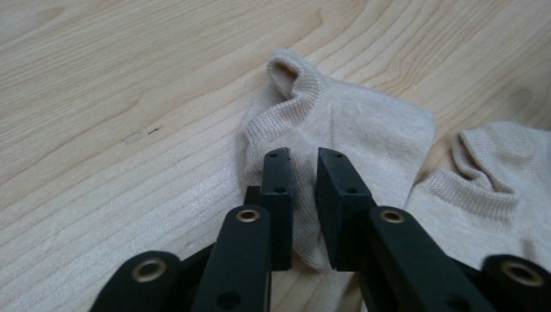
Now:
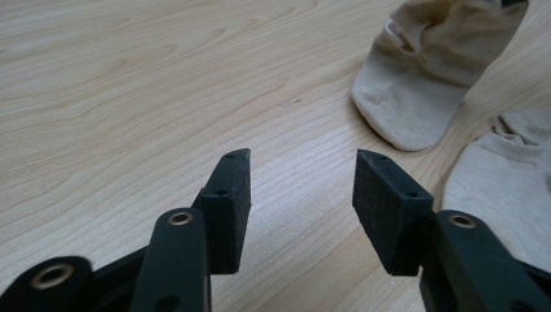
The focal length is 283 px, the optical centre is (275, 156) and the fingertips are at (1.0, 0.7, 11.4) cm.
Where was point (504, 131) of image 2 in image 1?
[466, 162]
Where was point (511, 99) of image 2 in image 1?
[475, 100]
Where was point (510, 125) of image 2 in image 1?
[473, 153]
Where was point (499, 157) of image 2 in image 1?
[456, 211]
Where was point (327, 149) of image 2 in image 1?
[189, 218]
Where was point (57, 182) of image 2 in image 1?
out of view
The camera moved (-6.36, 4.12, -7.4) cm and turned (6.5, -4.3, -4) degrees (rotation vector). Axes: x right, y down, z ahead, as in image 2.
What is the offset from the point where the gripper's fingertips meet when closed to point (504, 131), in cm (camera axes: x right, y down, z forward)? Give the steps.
In image 1: (466, 162)
Lens distortion: small
With the camera's turn undone = (466, 162) rotated by (-6.5, 4.3, 4) degrees = (499, 211)
Disparity in y = 211 - 131 = 80 px
Pixels from centre = 211 - 156 = 55 px
Depth = (focal length * move down - pixels from centre * move ahead) / disparity = (283 * 4.12 - 55 * (-7.4)) / 80 = (1165.96 - (-407)) / 80 = 1572.96 / 80 = 19.7 cm
Right of the camera ≈ 16.1 cm
Down from the camera ≈ -1.7 cm
Offset = (right, down, depth) - fingertips = (16.1, -1.7, 19.7) - (1.0, 0.7, 11.4) = (15.1, -2.4, 8.3) cm
Between the fingers? no
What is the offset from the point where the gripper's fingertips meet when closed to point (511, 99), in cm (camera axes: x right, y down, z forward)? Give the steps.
In image 1: (475, 100)
Lens distortion: small
With the camera's turn undone = (475, 100) rotated by (-6.5, 4.3, 4) degrees = (508, 146)
Disparity in y = 146 - 99 = 47 px
Pixels from centre = 146 - 156 = -10 px
Depth = (focal length * move down - pixels from centre * move ahead) / disparity = (283 * 4.12 - (-10) * (-7.4)) / 47 = (1165.96 - 74) / 47 = 1091.96 / 47 = 23.2 cm
Right of the camera ≈ 19.5 cm
Down from the camera ≈ -4.8 cm
Offset = (right, down, depth) - fingertips = (19.5, -4.8, 23.2) - (1.0, 0.7, 11.4) = (18.5, -5.5, 11.8) cm
Between the fingers? no
